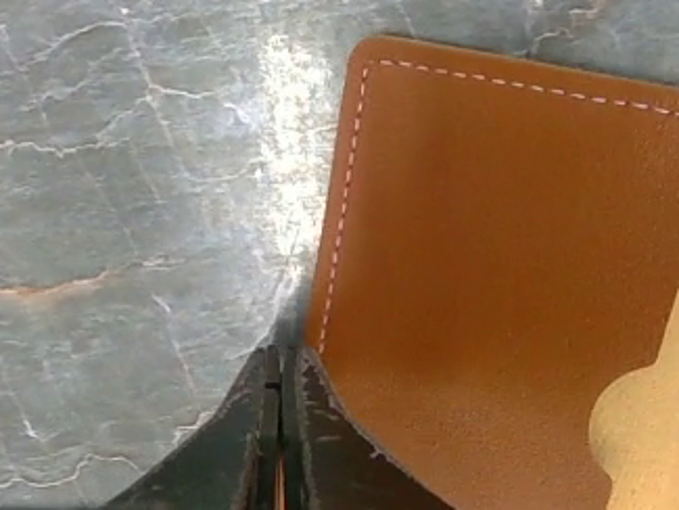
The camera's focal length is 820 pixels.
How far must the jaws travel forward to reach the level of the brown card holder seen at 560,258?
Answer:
8 mm.
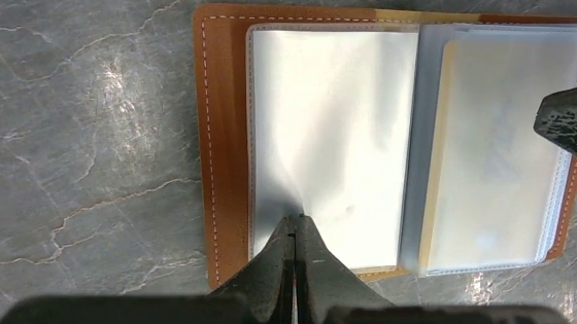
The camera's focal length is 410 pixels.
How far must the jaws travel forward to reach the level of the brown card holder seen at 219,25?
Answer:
38 mm.
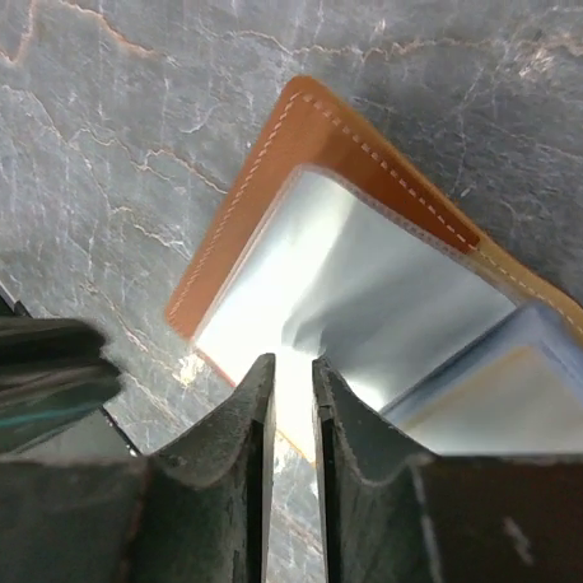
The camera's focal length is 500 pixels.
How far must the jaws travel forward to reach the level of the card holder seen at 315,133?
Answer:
32 mm.
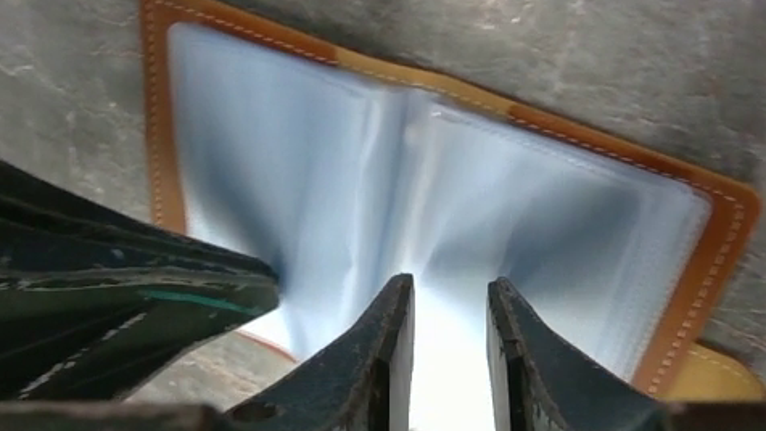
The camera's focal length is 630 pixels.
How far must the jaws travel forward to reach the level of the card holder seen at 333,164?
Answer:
32 mm.
